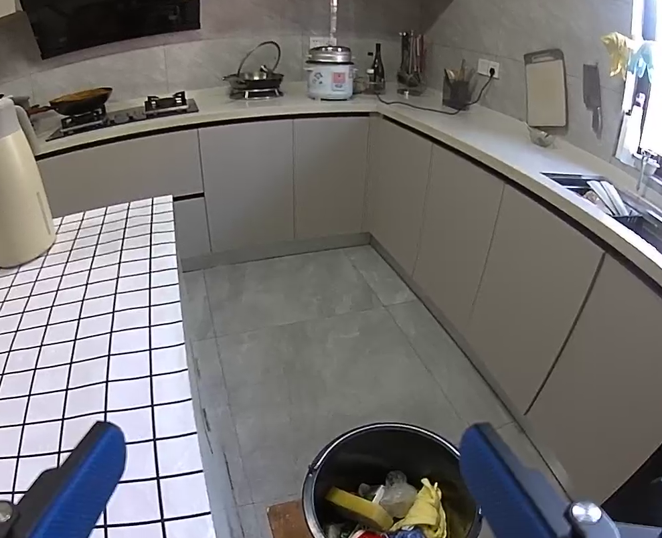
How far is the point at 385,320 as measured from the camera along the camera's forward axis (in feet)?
5.728

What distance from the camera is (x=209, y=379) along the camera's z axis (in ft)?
4.586

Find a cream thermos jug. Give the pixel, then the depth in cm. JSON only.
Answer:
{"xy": [5, 188], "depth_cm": 44.1}

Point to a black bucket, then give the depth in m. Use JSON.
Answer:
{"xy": [380, 447], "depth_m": 0.549}

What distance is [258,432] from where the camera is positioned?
122.6 cm

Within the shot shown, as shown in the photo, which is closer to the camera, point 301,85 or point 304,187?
point 304,187

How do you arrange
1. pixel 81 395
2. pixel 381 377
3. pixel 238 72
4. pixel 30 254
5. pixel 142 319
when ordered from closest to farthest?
pixel 81 395 < pixel 142 319 < pixel 30 254 < pixel 381 377 < pixel 238 72

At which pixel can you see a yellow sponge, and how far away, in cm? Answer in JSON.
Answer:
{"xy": [357, 506], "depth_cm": 49.4}

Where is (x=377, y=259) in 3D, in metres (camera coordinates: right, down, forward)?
(0.247, -0.049, 2.145)

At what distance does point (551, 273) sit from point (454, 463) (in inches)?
30.53

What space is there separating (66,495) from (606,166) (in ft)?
5.629

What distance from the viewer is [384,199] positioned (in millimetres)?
1944

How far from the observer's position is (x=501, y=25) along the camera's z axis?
1.591 metres

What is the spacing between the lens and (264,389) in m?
1.378

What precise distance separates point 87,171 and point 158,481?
164.5 cm

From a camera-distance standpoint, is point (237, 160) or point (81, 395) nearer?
point (81, 395)

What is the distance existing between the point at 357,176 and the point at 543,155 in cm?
93.5

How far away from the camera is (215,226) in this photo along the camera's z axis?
1.886m

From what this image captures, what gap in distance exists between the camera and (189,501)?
24.7 cm

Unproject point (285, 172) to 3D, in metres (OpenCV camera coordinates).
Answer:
(-0.205, -0.453, 1.863)
